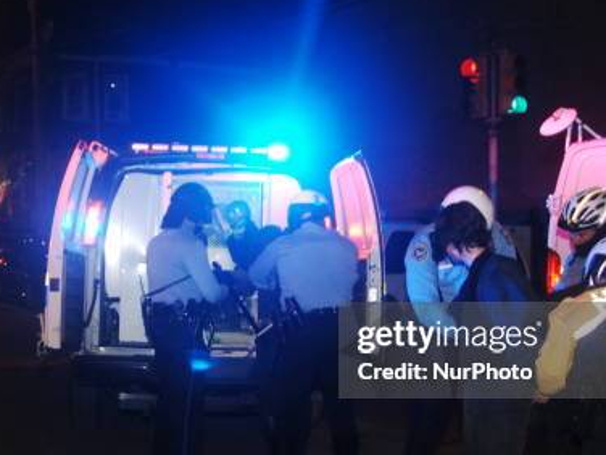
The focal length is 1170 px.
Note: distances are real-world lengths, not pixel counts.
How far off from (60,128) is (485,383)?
34280mm

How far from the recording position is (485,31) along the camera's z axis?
21242 millimetres

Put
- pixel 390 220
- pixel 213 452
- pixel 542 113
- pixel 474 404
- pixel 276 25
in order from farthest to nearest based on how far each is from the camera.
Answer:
1. pixel 276 25
2. pixel 542 113
3. pixel 390 220
4. pixel 213 452
5. pixel 474 404

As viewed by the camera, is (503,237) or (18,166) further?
(18,166)

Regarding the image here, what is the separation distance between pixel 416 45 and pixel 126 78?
53.2ft

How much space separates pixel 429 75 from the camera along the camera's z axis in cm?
2316

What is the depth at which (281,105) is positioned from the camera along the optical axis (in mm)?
31998

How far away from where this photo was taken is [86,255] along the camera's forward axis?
8342 mm

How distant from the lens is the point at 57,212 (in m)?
8.62

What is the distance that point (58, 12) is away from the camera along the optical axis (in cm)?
3779

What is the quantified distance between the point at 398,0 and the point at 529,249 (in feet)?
47.9

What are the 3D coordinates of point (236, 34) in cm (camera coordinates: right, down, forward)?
(-188, -541, 3289)

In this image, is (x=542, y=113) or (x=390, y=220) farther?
(x=542, y=113)

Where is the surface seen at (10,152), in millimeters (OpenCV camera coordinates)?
(-10986, -2819, 43580)

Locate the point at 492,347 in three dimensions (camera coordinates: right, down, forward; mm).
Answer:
(859, 545, 5355)

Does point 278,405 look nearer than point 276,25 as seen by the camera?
Yes

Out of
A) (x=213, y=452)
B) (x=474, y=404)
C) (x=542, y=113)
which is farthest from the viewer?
(x=542, y=113)

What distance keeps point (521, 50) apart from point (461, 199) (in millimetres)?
15302

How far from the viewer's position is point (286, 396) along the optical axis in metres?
7.29

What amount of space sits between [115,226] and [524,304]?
4.49 meters

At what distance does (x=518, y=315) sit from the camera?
17.6ft

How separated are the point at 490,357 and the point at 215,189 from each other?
4.68m

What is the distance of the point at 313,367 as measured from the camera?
24.0 ft
